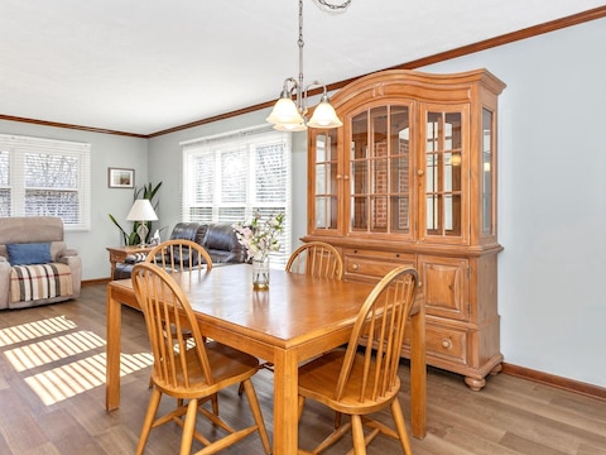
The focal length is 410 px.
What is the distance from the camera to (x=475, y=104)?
107 inches

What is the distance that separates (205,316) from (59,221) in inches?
198

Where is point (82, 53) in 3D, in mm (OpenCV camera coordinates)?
(-1780, -1409, 3328)

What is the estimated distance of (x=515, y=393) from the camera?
2.72 meters

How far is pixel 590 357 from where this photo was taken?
2683mm

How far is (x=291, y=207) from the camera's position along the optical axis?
4.67 metres

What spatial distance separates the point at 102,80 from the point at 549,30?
386cm

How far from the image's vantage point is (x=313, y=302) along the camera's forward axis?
2.01 meters

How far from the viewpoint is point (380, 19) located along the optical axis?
8.88ft

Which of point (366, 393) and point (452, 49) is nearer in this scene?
point (366, 393)

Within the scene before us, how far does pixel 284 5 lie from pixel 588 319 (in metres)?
2.82

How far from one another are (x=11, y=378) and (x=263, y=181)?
303cm

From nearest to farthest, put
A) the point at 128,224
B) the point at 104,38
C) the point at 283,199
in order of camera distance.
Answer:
the point at 104,38 → the point at 283,199 → the point at 128,224

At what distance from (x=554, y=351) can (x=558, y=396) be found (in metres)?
0.29

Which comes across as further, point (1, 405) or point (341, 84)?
point (341, 84)

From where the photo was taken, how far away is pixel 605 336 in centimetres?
262

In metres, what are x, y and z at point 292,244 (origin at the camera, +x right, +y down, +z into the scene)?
(-0.12, 0.19, 4.69)

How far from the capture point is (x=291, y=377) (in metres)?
1.50

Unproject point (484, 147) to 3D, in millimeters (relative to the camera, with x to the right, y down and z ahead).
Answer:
(1285, -570, 2858)

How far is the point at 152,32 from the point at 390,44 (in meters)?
1.77

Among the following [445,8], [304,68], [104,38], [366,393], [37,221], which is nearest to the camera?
[366,393]

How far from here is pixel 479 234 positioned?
9.04 ft

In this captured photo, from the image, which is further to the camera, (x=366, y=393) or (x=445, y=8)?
(x=445, y=8)
